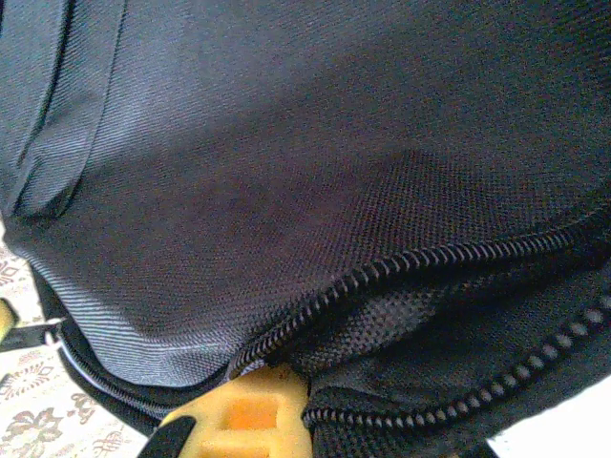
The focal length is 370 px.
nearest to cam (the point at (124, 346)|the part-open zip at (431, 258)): part-open zip at (431, 258)
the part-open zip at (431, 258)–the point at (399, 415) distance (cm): 3.5
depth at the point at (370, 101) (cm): 14.0
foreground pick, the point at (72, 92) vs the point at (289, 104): point at (289, 104)
